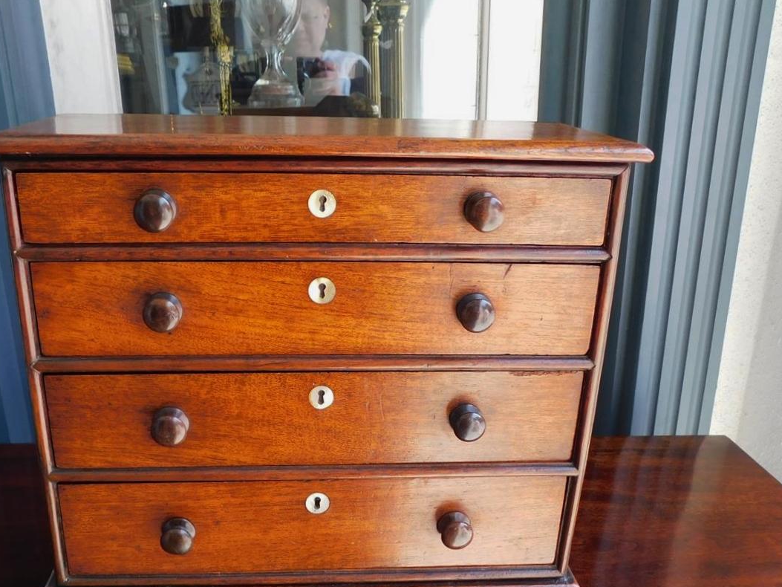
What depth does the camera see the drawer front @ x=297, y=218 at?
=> 59.5 centimeters
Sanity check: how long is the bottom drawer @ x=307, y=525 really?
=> 31.4 centimeters
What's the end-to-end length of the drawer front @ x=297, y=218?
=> 32.8 centimeters
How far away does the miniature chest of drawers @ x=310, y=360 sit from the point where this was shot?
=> 62.3 centimeters
